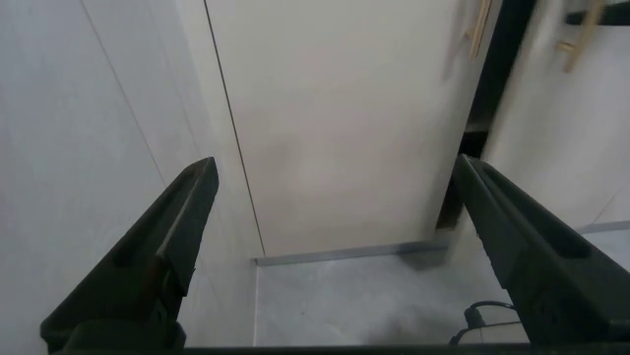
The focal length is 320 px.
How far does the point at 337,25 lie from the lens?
39.6 cm

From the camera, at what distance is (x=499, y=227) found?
99 mm

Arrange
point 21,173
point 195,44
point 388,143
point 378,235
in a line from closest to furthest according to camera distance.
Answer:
point 21,173, point 195,44, point 388,143, point 378,235

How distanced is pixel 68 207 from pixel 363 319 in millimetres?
691

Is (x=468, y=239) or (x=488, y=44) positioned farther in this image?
(x=468, y=239)

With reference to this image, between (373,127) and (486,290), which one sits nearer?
(373,127)

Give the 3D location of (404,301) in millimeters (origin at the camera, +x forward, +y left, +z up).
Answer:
(761, -216, -281)

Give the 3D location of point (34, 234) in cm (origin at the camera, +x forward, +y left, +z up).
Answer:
(15.0, 13.1, -2.4)

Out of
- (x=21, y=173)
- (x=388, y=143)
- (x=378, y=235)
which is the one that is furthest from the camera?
(x=378, y=235)

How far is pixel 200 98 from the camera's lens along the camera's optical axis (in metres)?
0.426

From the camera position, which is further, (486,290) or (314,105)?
(486,290)

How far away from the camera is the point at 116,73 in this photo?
0.211 m

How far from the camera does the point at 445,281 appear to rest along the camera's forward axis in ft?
2.584

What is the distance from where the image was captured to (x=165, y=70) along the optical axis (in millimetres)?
302

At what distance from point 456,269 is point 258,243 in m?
0.505

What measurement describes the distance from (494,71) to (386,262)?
1.697 feet

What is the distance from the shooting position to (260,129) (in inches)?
19.09

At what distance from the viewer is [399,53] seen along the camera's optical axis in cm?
43.2

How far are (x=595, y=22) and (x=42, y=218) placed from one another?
61.9 cm

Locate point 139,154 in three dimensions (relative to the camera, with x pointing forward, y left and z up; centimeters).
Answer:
(23.6, 12.9, 2.1)

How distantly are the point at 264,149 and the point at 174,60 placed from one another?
20.2cm

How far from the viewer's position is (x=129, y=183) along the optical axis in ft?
0.724

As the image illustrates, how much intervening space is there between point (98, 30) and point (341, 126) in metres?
0.351
